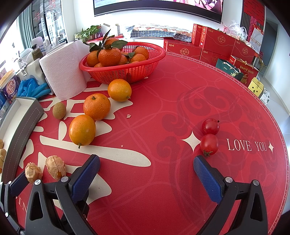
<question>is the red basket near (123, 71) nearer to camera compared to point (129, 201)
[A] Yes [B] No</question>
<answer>B</answer>
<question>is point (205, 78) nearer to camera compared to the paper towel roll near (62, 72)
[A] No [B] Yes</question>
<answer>A</answer>
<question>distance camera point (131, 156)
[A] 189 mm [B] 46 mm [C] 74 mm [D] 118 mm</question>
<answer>D</answer>
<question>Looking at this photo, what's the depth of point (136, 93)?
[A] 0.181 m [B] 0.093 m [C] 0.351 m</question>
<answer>A</answer>
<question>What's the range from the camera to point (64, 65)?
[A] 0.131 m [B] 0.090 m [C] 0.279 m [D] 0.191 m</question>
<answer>A</answer>
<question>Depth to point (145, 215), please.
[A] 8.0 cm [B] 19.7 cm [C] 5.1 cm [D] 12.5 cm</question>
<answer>A</answer>
